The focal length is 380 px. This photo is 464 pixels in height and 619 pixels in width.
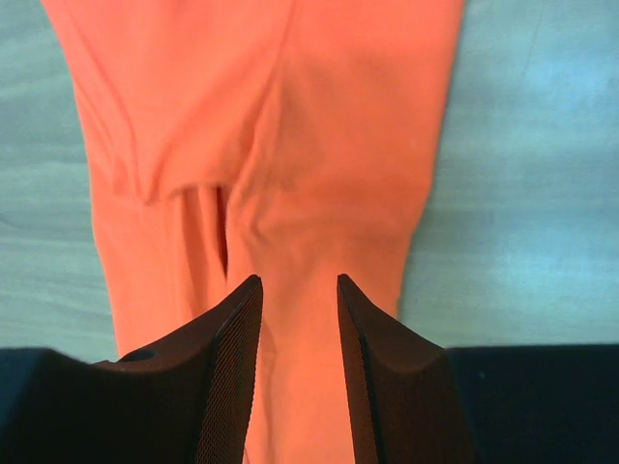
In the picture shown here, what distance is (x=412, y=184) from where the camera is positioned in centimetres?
17.6

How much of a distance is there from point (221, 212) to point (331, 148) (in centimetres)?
7.6

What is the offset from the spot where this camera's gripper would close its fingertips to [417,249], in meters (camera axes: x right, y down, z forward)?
(0.057, -0.012, 0.037)

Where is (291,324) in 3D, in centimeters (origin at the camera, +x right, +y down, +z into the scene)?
(-1.1, 5.2, 22.2)

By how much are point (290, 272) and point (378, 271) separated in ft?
0.160

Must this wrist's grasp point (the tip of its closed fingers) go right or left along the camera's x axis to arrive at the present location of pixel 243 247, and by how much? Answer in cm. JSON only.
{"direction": "left", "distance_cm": 3.3}

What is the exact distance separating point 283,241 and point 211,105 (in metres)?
0.081

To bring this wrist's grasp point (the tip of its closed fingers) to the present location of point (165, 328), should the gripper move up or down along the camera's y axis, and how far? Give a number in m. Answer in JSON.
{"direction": "down", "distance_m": 0.044}

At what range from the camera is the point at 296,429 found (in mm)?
245

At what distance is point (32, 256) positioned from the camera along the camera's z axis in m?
0.284

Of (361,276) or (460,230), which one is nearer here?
(460,230)

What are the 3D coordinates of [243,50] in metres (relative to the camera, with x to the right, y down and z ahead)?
(-0.033, -0.090, 0.185)

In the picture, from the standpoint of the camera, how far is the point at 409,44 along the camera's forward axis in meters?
0.161

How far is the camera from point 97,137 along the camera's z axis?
0.232 metres

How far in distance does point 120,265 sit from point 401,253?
18.6 cm

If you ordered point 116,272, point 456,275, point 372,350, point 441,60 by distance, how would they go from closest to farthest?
point 372,350 → point 441,60 → point 456,275 → point 116,272

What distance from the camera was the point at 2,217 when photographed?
0.281m

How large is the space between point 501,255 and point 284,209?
0.349ft

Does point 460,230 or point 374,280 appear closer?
point 460,230

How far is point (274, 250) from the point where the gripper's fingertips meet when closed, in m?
0.063

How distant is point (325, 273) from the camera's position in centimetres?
20.8

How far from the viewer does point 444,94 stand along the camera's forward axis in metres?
0.162

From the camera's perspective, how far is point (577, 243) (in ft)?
0.532

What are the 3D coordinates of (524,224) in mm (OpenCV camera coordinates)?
(94, -4, 167)

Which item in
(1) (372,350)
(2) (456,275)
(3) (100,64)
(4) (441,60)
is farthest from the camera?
(3) (100,64)

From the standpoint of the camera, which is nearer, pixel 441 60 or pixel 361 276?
pixel 441 60
